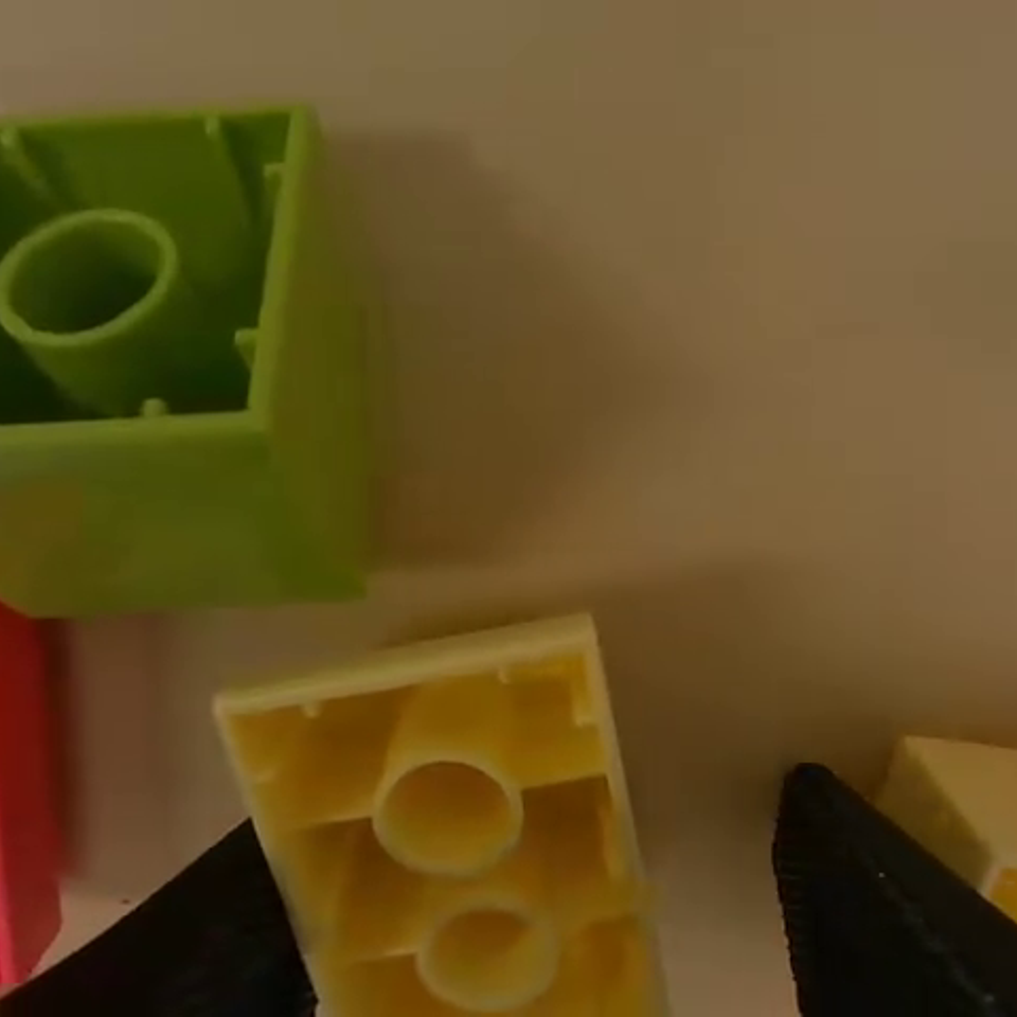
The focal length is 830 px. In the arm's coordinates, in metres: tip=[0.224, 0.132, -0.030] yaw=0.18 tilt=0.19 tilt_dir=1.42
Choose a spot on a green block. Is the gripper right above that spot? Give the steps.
Green block: pixel (113, 380)
Where the gripper would land: (562, 816)
Error right in the image: about -0.035 m
Error up in the image: about 0.051 m
Image right, in the arm's axes = (cos(yaw), sin(yaw)) = (cos(0.18), sin(0.18)) = (0.984, 0.179)
Image up, in the arm's axes = (-sin(yaw), cos(yaw)) = (-0.179, 0.984)
Move = error right * image right + error up * image up = -0.035 * (0.984, 0.179) + 0.051 * (-0.179, 0.984) = (-0.044, 0.044) m
New position = tip + move = (0.224, 0.132) + (-0.044, 0.044) = (0.180, 0.176) m
Length of the move = sqrt((-0.044)^2 + 0.044^2) = 0.062 m
Lined up (within 0.02 m)? 0.062 >= 0.02, so no
